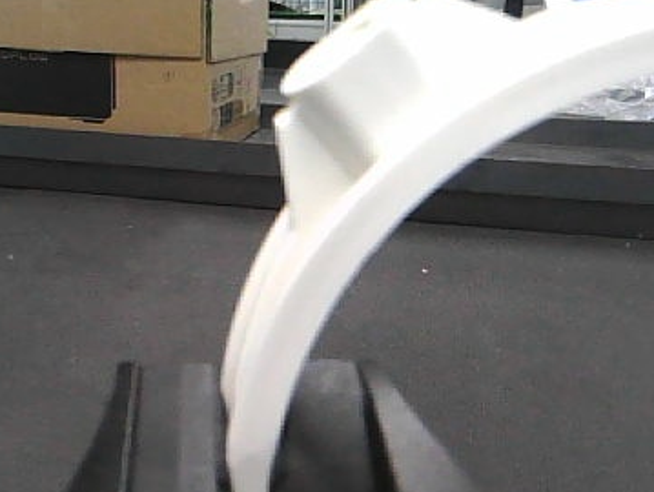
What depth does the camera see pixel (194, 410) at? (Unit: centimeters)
Approx. 9.8 centimeters
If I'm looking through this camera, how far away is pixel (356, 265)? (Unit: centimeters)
Approx. 9.2 centimeters
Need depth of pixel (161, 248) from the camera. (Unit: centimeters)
Approx. 88.0 centimeters
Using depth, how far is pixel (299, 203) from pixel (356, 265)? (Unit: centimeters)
Approx. 1.2 centimeters
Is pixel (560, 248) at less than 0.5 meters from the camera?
No
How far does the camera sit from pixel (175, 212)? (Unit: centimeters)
Approx. 95.8 centimeters
